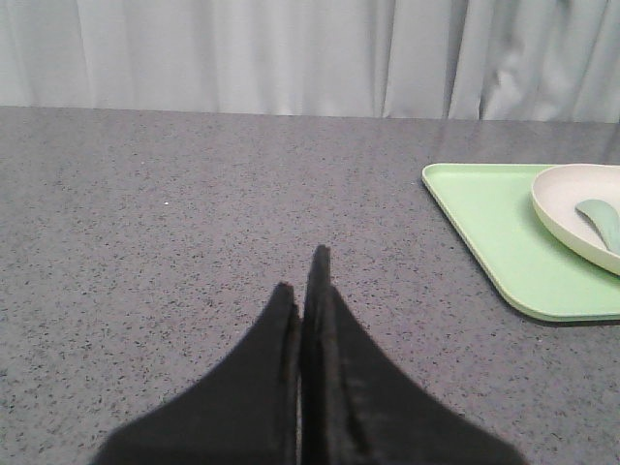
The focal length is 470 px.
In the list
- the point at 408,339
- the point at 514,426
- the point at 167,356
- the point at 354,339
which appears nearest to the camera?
the point at 354,339

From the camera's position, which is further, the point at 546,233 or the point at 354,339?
the point at 546,233

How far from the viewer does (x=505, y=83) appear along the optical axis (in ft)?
2.526

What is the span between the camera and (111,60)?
677 mm

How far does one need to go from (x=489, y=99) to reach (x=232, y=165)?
18.07 inches

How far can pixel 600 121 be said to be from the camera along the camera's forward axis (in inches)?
32.32

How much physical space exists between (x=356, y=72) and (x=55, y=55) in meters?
0.428

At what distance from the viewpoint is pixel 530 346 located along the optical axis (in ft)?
1.146

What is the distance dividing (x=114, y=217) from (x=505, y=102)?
0.629m

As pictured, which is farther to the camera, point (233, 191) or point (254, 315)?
point (233, 191)

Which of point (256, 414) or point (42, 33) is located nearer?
point (256, 414)

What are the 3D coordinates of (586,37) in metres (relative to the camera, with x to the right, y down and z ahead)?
(0.428, -0.269, 0.743)

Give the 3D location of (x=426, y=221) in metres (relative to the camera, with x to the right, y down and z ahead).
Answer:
(0.120, 0.011, 0.492)

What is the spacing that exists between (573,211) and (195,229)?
0.396m

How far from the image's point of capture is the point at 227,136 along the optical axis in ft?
2.156

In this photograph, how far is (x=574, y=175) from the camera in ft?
1.836

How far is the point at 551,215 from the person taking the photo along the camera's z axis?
453 millimetres

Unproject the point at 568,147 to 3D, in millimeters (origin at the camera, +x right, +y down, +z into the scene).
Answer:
(380, -94, 708)

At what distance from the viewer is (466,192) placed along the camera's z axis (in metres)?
0.548

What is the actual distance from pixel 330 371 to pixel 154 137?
1.978 feet

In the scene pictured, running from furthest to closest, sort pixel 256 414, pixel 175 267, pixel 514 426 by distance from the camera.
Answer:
pixel 175 267
pixel 514 426
pixel 256 414

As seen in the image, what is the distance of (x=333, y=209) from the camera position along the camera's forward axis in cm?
50.1

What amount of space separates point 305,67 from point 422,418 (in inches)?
27.46
